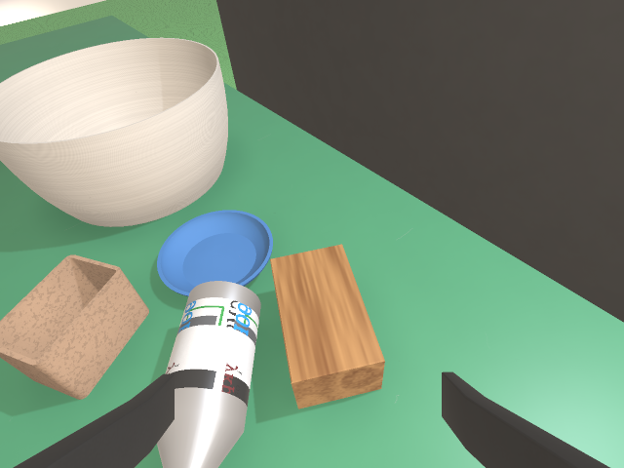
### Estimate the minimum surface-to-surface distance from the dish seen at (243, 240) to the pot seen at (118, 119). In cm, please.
3.6

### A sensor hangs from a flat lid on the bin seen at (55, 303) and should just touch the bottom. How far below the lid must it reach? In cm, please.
5.5

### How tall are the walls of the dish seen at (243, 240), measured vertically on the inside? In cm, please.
1.6

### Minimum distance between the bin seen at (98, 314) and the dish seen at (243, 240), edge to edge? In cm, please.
2.2

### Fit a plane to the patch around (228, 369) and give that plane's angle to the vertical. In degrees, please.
47

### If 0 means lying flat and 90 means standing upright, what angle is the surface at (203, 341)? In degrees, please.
3

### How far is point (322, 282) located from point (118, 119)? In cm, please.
42.8

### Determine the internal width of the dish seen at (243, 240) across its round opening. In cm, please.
10.4

